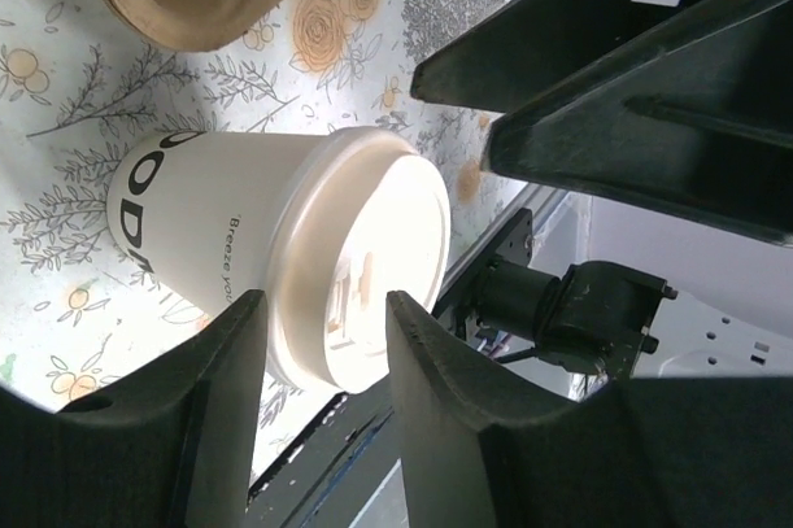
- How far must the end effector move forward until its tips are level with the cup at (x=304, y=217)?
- 18 mm
